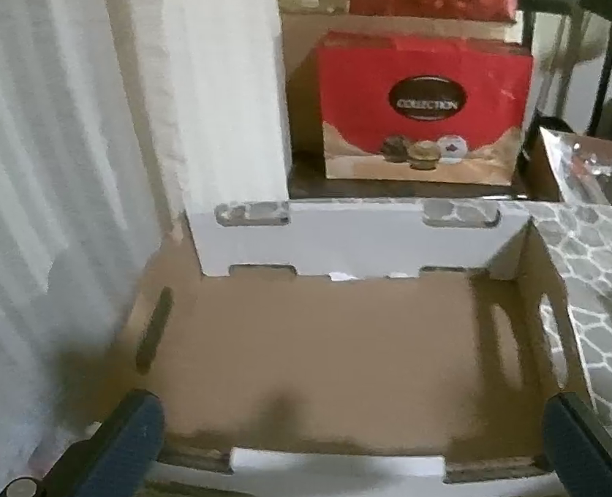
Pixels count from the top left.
<question>Is pixel (250, 467) out past 300 millimetres from the camera?
a. Yes b. No</question>
<answer>b</answer>
<question>what is distance of pixel (295, 397) to the camera
a. 706 millimetres b. 270 millimetres c. 1141 millimetres d. 437 millimetres</question>
<answer>b</answer>
<question>Estimate the true distance between pixel (453, 359) and pixel (590, 202).
a. 565 millimetres b. 358 millimetres c. 227 millimetres</question>
<answer>a</answer>
<question>I want to know how far pixel (295, 397) is from pixel (250, 467).
a. 34 millimetres b. 94 millimetres c. 20 millimetres d. 56 millimetres</question>
<answer>b</answer>
<question>Please tell me the depth of pixel (569, 473) as seen from the camera.
a. 80 millimetres b. 50 millimetres</question>
<answer>a</answer>
<question>Pick the nearer of pixel (338, 373) and pixel (590, 202).
a. pixel (338, 373) b. pixel (590, 202)</question>
<answer>a</answer>
<question>Checking: how far is pixel (453, 359) from my camera right now?
a. 274 millimetres b. 472 millimetres</question>
<answer>a</answer>
<question>Would pixel (144, 161) be more than 900 millimetres from the camera in this shot?
a. No b. Yes</question>
<answer>a</answer>
